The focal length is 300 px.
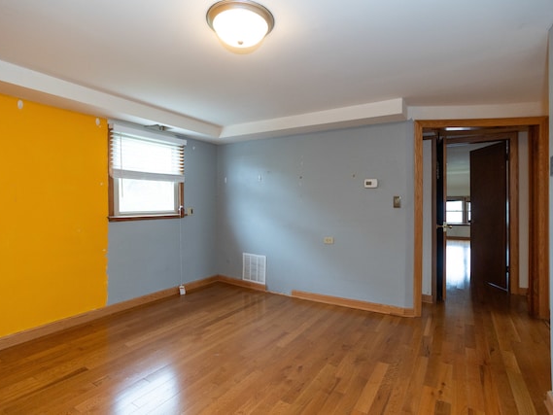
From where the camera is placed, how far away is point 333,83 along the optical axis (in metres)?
2.70

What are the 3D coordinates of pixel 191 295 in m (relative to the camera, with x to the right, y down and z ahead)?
(-1.18, 1.23, 4.19)

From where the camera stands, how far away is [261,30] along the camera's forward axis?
1.74 metres

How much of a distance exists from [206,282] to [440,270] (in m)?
3.38

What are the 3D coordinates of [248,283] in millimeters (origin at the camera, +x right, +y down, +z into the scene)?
(-426, 1155, 4565)

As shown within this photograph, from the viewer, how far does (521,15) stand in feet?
5.56

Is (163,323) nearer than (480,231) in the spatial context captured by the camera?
Yes

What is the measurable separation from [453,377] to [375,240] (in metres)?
1.63

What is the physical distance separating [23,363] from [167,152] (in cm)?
268

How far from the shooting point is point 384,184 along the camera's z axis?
138 inches

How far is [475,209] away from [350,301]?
2.96 m

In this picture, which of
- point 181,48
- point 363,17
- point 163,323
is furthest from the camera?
point 163,323

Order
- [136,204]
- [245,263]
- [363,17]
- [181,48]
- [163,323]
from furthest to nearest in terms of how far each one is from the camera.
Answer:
1. [245,263]
2. [136,204]
3. [163,323]
4. [181,48]
5. [363,17]

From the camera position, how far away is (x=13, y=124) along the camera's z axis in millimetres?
2722

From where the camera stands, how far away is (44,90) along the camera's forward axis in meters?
2.58

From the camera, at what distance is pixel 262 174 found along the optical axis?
175 inches

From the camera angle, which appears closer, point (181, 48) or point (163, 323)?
point (181, 48)

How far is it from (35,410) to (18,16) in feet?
7.78

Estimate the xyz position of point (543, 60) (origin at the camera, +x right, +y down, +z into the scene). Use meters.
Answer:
(2.02, -1.11, 2.23)

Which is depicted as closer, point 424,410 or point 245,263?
point 424,410

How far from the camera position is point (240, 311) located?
3.57m

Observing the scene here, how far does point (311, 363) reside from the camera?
2406 mm

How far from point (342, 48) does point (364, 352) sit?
7.97 feet
